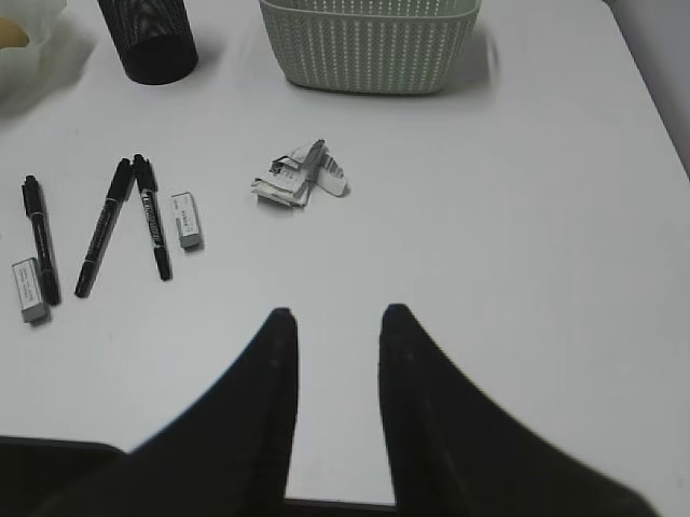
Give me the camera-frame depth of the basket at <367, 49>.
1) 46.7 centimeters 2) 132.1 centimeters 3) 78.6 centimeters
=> 1
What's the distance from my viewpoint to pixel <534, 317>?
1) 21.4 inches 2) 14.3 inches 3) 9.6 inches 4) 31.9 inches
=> 2
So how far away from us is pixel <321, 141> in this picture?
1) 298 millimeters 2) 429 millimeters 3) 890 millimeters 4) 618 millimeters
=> 2
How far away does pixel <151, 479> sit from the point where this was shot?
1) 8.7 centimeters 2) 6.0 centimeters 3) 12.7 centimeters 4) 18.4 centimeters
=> 2
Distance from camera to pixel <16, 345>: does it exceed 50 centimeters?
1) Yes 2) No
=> 2
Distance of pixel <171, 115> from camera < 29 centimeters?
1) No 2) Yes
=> 1
